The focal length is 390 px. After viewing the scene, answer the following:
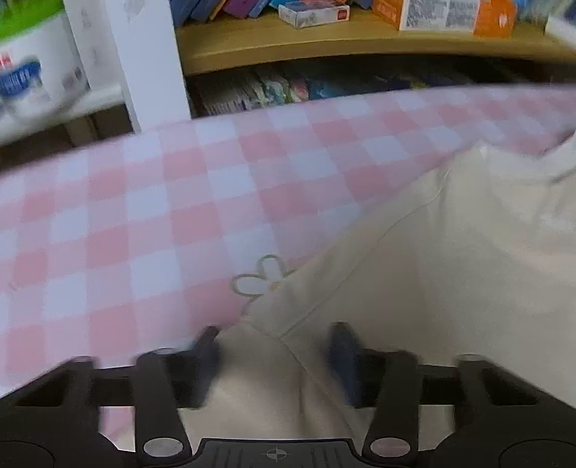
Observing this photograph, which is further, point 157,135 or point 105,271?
point 157,135

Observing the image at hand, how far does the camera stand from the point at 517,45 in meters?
0.314

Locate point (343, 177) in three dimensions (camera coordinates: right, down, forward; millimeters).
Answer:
(33, -33, 227)

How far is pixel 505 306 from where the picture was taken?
17.0 centimetres

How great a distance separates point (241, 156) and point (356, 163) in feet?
0.236

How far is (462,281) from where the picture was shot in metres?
0.179

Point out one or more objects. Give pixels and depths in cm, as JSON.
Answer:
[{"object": "green-lidded tub", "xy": [23, 48], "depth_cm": 22.3}, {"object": "wooden bookshelf", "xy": [355, 38], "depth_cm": 27.8}, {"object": "cream shirt", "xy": [474, 276], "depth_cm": 18.0}, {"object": "pink-and-white checked tablecloth", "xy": [111, 214], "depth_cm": 20.9}]

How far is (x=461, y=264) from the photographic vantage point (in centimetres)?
18.4

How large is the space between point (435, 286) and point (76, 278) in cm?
18.2

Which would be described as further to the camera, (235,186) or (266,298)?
(235,186)

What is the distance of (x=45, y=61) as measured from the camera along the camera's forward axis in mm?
241

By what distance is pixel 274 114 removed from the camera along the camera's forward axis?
0.879 ft

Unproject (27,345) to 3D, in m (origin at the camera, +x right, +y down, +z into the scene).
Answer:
(-0.130, 0.055, 0.156)

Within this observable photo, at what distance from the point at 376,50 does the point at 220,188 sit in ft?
0.589

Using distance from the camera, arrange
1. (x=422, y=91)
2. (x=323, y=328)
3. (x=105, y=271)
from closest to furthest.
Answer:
(x=323, y=328) → (x=105, y=271) → (x=422, y=91)

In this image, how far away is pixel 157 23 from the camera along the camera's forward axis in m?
0.204

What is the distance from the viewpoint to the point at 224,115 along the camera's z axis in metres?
0.267

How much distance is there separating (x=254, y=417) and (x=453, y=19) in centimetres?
34.4
